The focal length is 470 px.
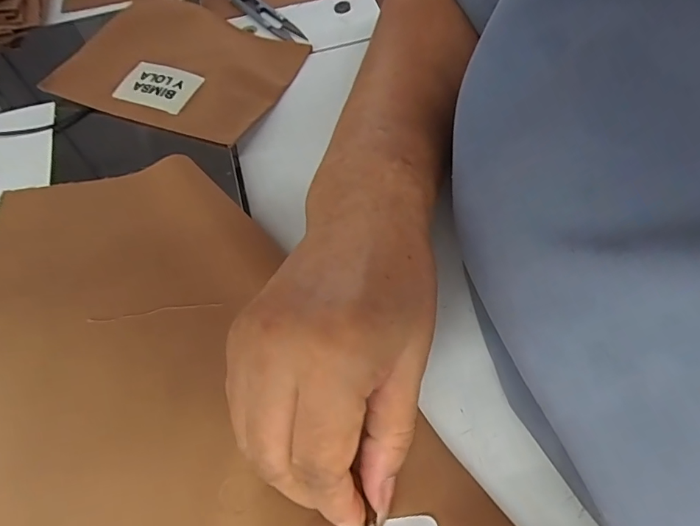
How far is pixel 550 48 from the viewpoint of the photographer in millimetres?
184

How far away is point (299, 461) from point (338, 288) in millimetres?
61

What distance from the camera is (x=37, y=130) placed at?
335 millimetres

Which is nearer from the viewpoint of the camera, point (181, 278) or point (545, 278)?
point (545, 278)

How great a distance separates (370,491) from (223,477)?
0.238ft

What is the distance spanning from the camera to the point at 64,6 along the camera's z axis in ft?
1.441

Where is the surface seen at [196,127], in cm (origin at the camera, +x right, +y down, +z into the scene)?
(-10.9, -9.6, 32.9)

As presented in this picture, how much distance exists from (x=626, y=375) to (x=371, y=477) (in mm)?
97

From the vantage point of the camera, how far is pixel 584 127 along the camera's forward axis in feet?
0.555

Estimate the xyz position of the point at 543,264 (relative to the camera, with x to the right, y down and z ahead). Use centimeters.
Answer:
(6.8, 0.0, 16.5)

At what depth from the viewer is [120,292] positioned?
0.268 meters

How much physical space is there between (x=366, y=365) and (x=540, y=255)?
0.073 m

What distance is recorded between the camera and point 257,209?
0.315 m

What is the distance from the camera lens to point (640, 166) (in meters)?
0.154

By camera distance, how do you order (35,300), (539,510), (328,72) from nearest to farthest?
(539,510) → (35,300) → (328,72)

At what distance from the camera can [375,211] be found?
7.87 inches

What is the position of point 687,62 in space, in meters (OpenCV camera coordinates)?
(0.109, -0.065, 0.150)

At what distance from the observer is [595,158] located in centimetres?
16.3

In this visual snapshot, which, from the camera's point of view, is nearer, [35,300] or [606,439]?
[606,439]

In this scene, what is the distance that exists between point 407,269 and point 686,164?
0.098 metres

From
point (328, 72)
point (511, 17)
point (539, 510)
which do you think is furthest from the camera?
point (328, 72)

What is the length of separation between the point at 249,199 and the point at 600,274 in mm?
233

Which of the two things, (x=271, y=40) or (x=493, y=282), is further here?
(x=271, y=40)
